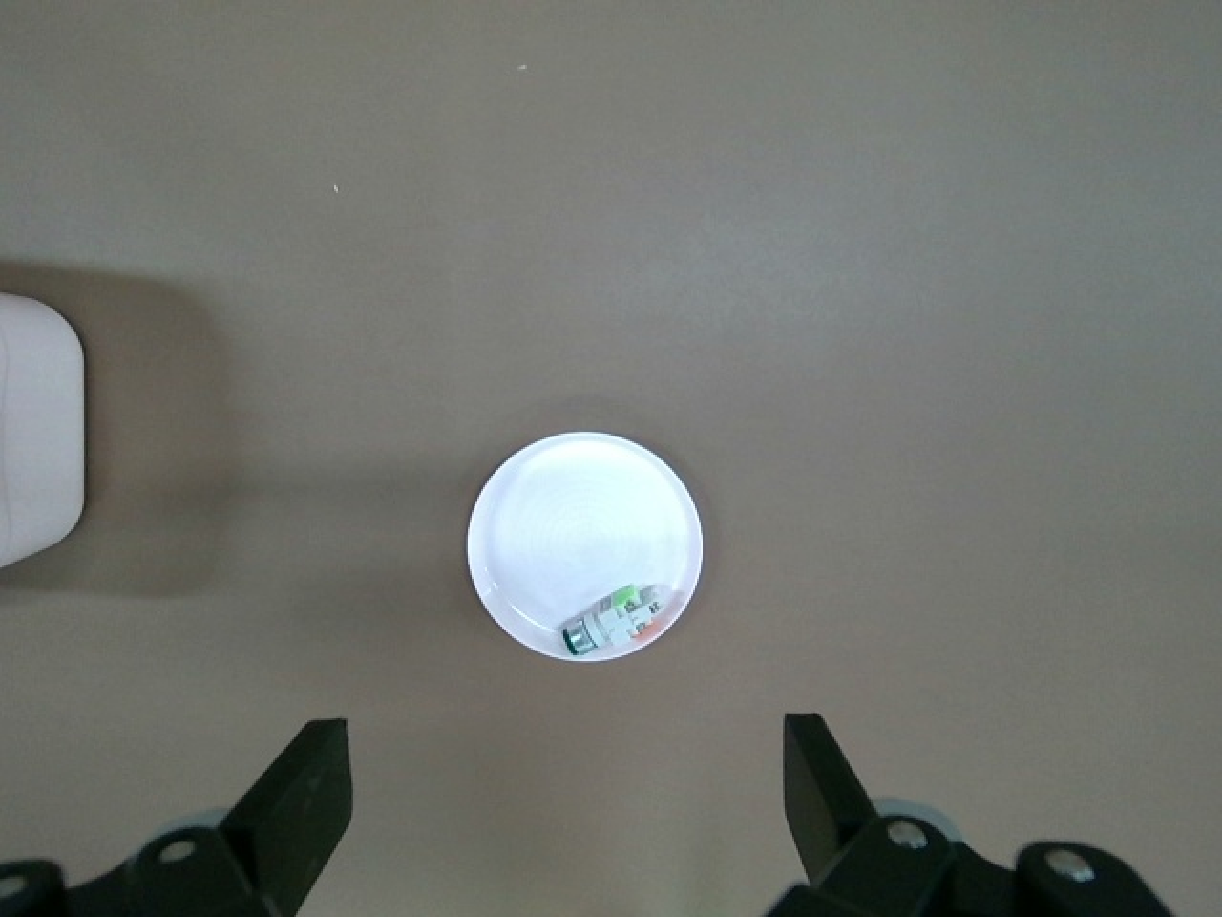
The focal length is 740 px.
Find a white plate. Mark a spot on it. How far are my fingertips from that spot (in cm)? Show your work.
Where the fingertips would meet: at (566, 730), depth ≈ 16.4 cm
White plate: at (583, 516), depth ≈ 59.2 cm
Ahead = object depth − fingertip depth = 59.2 − 16.4 = 42.8 cm
Right of the fingertips ≈ -1.5 cm
Down from the fingertips ≈ -1.6 cm
Total distance = √(ahead² + right² + down²) = √(42.8² + (-1.5)² + (-1.6)²) = 42.9 cm
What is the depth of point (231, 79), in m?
0.549
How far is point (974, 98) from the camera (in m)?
0.550
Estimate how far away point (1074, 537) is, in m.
0.595
